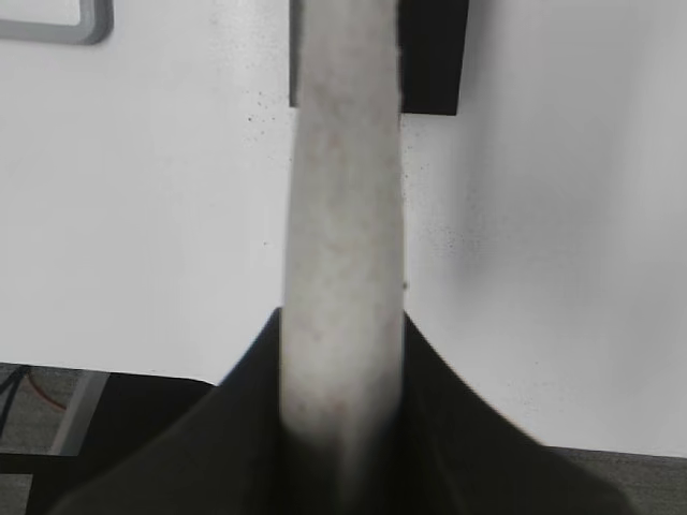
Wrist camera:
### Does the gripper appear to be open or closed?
Unclear; the view is obstructed

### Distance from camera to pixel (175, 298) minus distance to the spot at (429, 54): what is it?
58 millimeters

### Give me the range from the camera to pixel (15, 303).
303 millimeters

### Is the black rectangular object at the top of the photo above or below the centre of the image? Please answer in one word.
Above

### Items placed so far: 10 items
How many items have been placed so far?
10 items

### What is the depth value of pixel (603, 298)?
276 millimeters

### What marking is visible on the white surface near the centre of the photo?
Small dark specks

